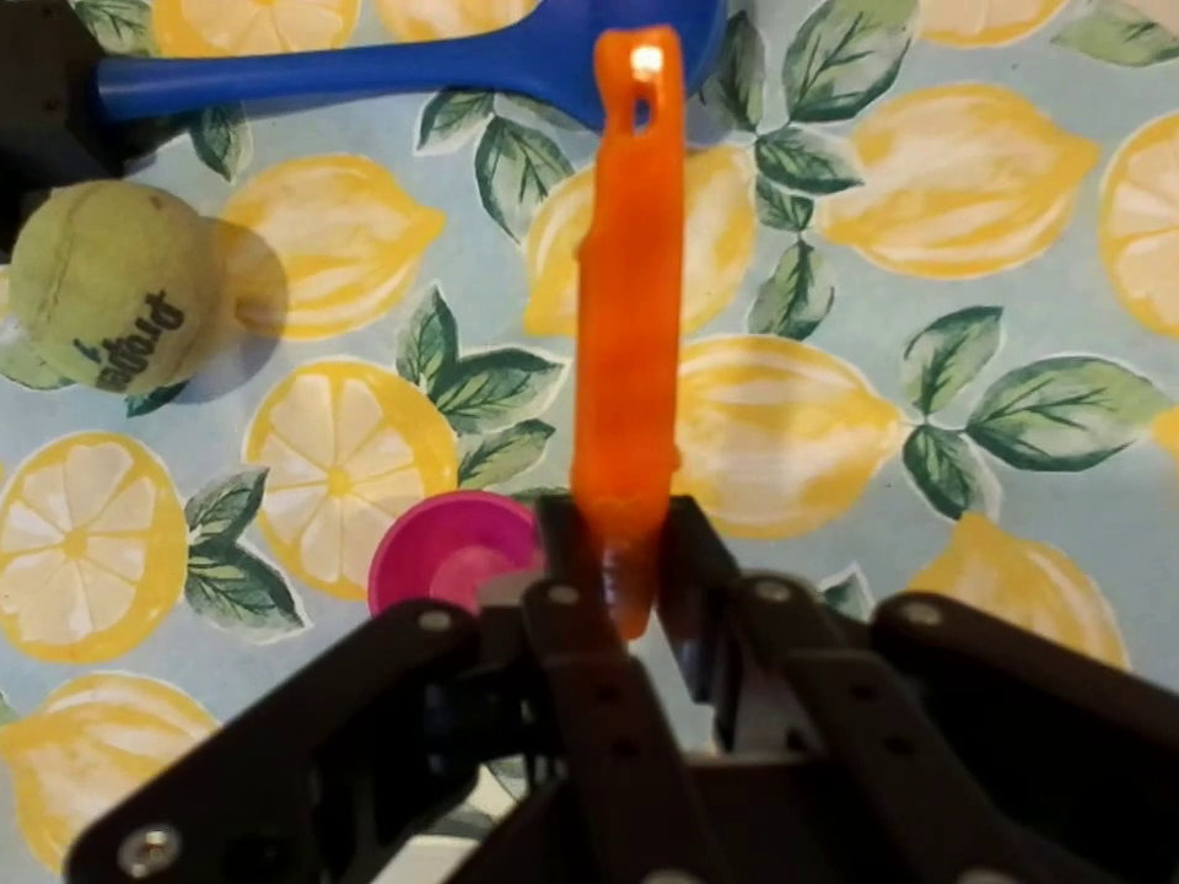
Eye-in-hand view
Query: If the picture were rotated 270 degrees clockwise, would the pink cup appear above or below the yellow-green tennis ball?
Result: above
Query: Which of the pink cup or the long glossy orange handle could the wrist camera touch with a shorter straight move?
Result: the long glossy orange handle
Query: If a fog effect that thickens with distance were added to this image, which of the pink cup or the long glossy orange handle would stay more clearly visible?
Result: the long glossy orange handle
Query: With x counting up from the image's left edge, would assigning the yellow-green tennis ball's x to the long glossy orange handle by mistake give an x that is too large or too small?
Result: too small
